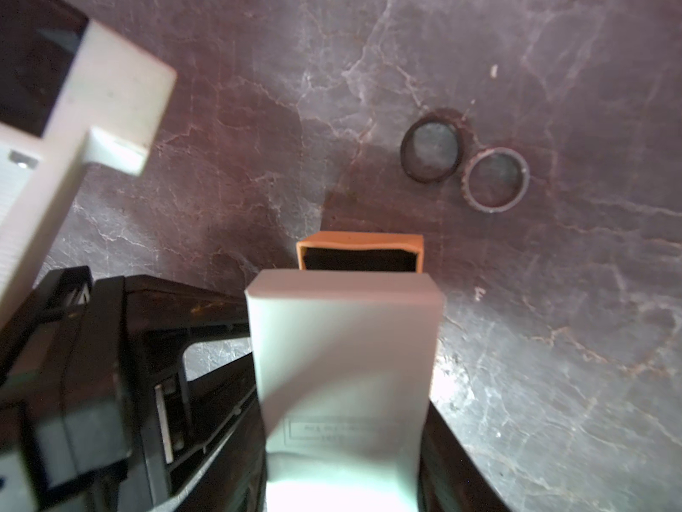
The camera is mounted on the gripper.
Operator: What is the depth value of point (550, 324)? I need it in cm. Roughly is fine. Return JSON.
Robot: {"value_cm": 12}
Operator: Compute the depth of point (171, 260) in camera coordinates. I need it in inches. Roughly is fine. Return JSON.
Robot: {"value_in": 6}
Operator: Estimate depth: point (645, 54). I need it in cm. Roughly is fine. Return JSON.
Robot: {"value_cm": 9}
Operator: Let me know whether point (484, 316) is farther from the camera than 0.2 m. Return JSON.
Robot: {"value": false}
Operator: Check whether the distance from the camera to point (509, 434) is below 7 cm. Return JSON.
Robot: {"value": false}
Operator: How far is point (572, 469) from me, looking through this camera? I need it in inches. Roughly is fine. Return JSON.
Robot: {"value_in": 5}
